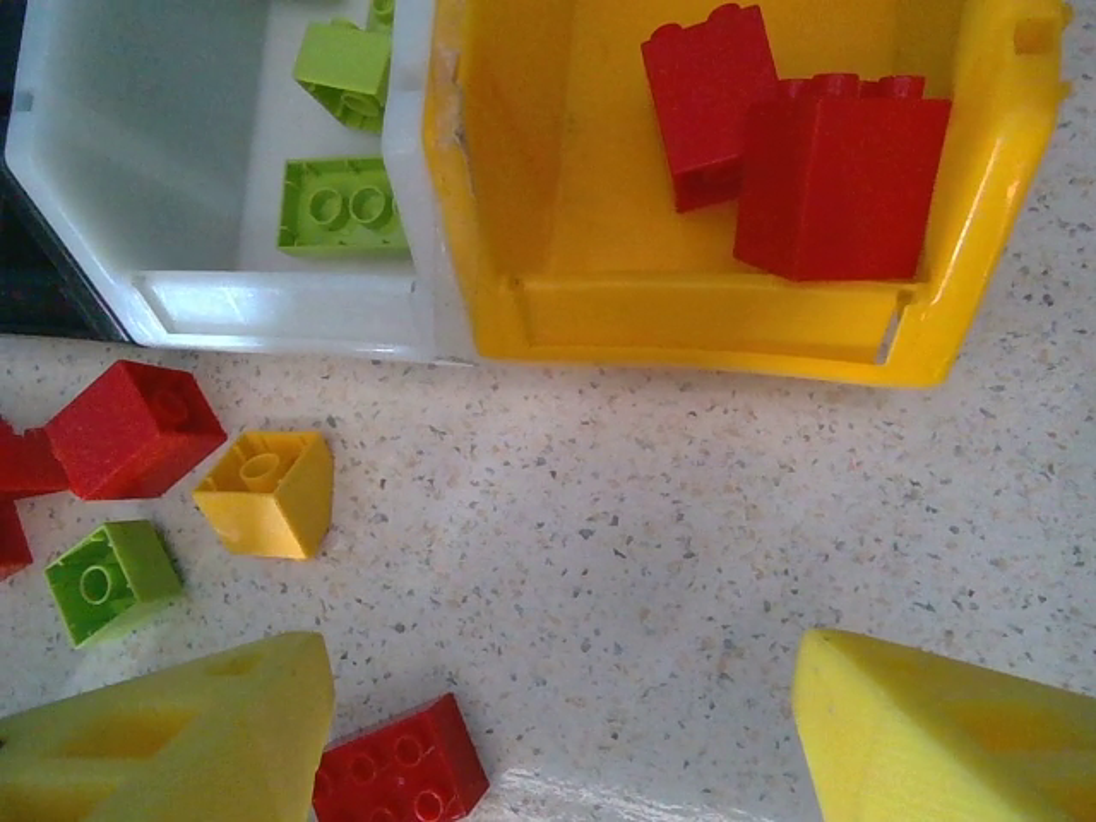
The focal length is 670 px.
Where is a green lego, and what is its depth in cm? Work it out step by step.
Location: (115, 577)
Endpoints: (91, 534), (132, 626)
Size in the image = sqrt((132 - 91)**2 + (626 - 534)**2) = 101 px
Real size ~ 3.5 cm
Distance = focal length * real size / size in the image = 670 * 3.5 / 101 = 23.2 cm
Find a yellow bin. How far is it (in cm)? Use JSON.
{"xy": [576, 196], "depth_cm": 21.4}
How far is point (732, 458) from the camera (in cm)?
20.0
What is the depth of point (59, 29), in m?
0.18
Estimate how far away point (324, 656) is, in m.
0.09
